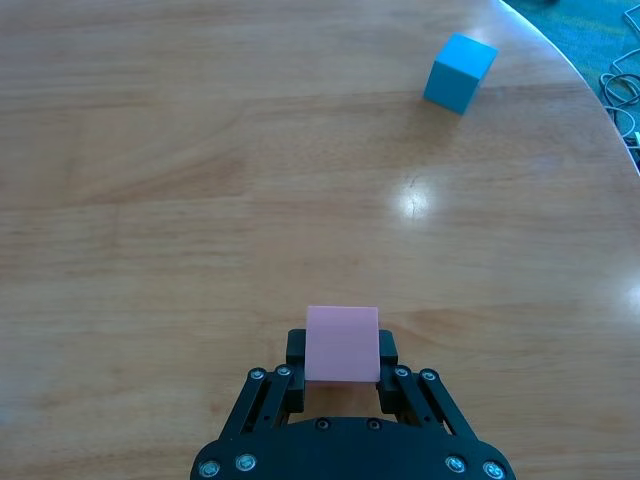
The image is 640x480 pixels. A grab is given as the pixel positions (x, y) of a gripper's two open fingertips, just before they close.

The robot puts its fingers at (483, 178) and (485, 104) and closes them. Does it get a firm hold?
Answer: No

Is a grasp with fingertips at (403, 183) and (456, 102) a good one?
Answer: No

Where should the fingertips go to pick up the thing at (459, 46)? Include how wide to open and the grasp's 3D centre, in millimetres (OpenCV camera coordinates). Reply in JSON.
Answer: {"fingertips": [[419, 69], [493, 100]], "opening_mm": 53, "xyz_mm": [93, -106, 259]}

